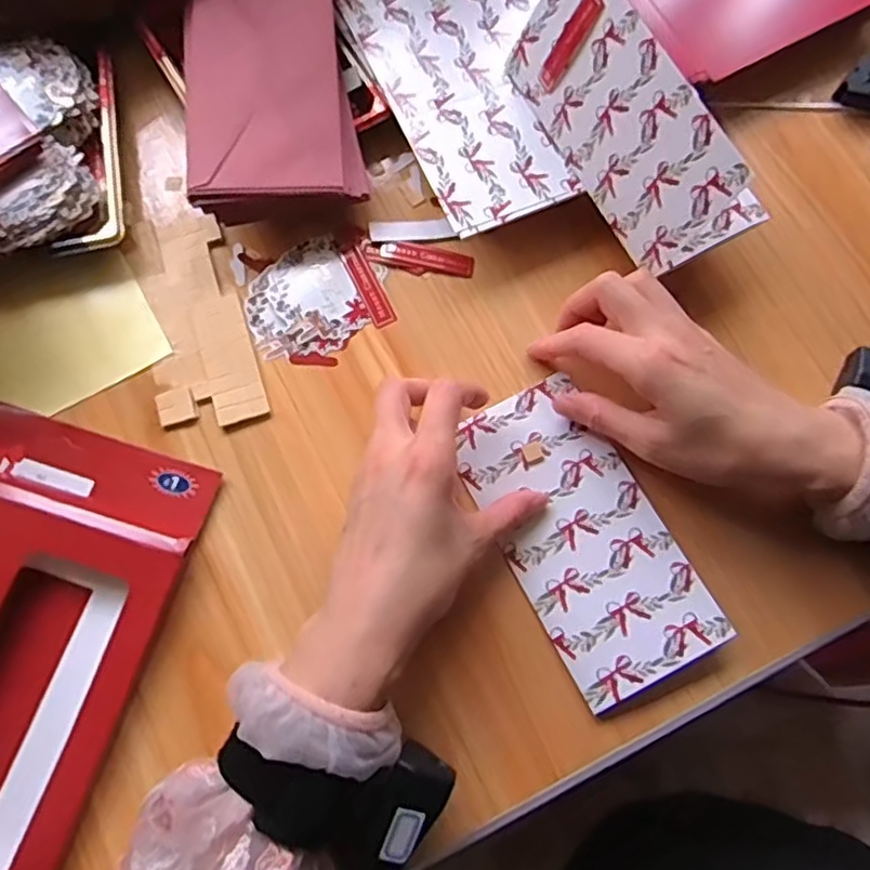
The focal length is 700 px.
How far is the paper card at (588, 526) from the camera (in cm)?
38.9
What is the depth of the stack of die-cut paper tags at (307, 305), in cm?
43.1
